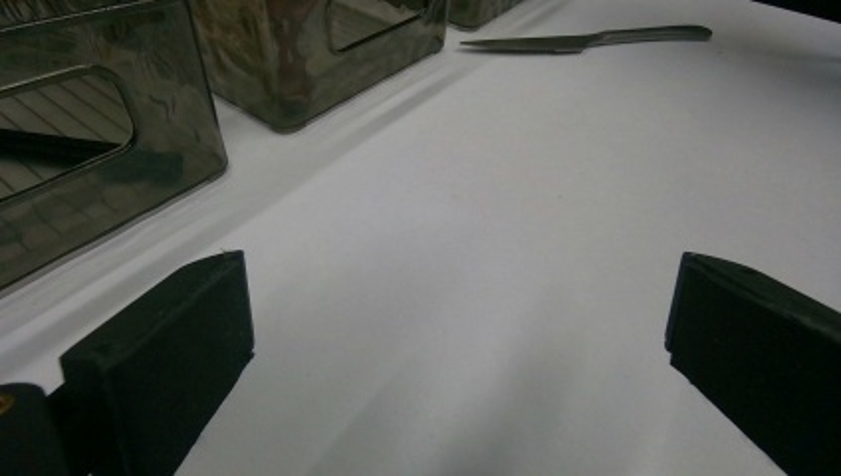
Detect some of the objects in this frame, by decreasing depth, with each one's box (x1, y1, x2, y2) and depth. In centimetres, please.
silver metal knife: [462, 26, 712, 54], 32.0 cm
clear plastic bin: [0, 0, 226, 288], 21.3 cm
clear plastic bin: [190, 0, 448, 131], 19.7 cm

